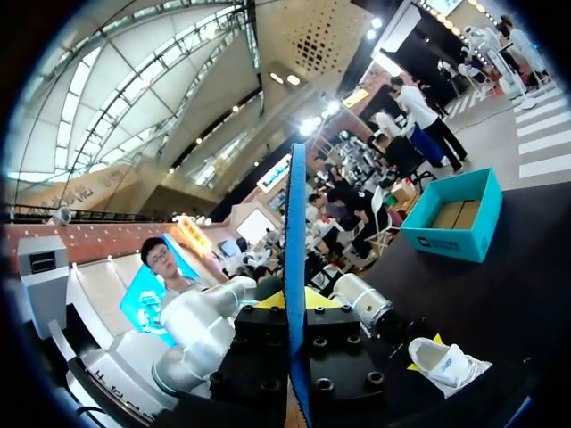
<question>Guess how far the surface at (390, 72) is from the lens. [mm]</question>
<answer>4443 millimetres</answer>
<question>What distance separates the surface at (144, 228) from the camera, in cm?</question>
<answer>319.7 centimetres</answer>
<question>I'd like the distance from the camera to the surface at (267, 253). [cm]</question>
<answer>292.0 centimetres</answer>
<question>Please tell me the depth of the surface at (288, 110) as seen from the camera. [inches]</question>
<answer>237.0 inches</answer>
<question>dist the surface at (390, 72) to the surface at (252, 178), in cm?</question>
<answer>667.3 centimetres</answer>
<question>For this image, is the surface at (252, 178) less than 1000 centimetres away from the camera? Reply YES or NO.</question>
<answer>YES</answer>
